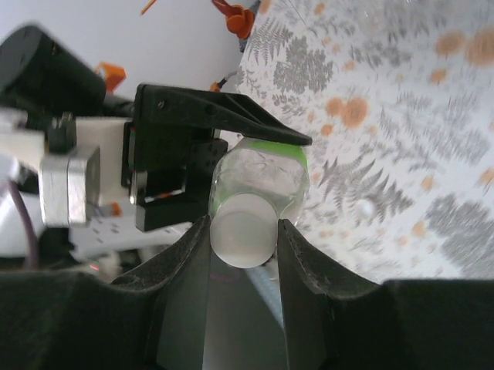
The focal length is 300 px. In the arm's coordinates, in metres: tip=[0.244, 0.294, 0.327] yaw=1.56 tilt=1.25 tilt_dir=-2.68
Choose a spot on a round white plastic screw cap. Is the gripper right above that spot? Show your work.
Round white plastic screw cap: at (242, 230)
Where the gripper would land: (473, 225)
Gap right in the picture ≈ 0.012 m (measured in the arm's xy plane; from this camera angle, the point appears left of the landing spot)
Gap up in the picture ≈ -0.004 m
Picture right, in the arm's axes = (cos(yaw), sin(yaw)) = (cos(1.56), sin(1.56)) = (0.011, 1.000)
Picture up, in the arm's axes = (-sin(yaw), cos(yaw)) = (-1.000, 0.011)
Move = gap right × picture right + gap up × picture up = 0.012 × (0.011, 1.000) + (-0.004) × (-1.000, 0.011) = (0.004, 0.012) m
Goal = tip + move = (0.244, 0.294) + (0.004, 0.012) = (0.248, 0.306) m
Length of the move = √(0.004² + 0.012²) = 0.013 m
Lined up (within 0.02 m)? 0.013 < 0.02, so yes
